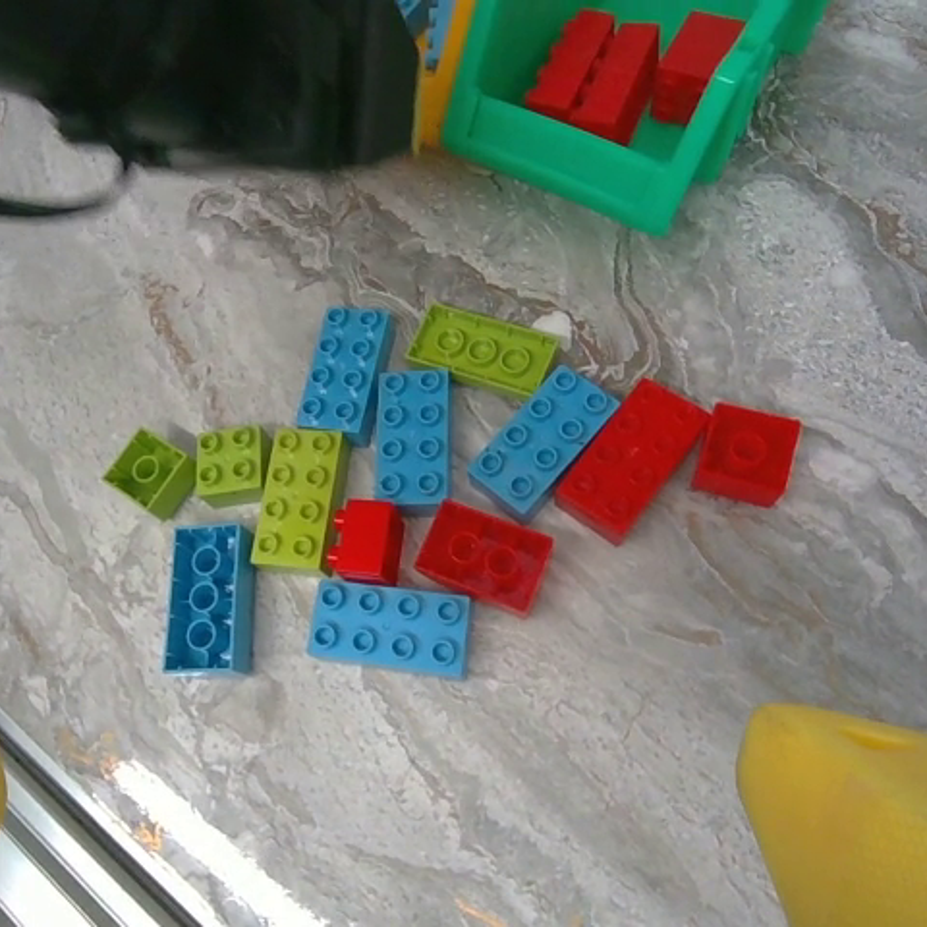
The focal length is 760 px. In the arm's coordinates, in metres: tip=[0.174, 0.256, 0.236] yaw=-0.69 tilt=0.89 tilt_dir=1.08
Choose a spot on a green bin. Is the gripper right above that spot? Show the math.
Green bin: pixel (572, 165)
Going straight down, the gripper lands at: (508, 786)
Error right in the image: about 0.058 m
Error up in the image: about 0.257 m
Image right, in the arm's axes = (cos(yaw), sin(yaw)) = (cos(-0.69), sin(-0.69)) = (0.771, -0.637)
Image up, in the arm's axes = (-sin(yaw), cos(yaw)) = (0.637, 0.771)
Move = error right * image right + error up * image up = 0.058 * (0.771, -0.637) + 0.257 * (0.637, 0.771) = (0.208, 0.161) m
New position = tip + move = (0.174, 0.256) + (0.208, 0.161) = (0.382, 0.417) m
Distance to move = sqrt(0.208^2 + 0.161^2) = 0.263 m
Lined up (within 0.02 m)? 0.263 >= 0.02, so no
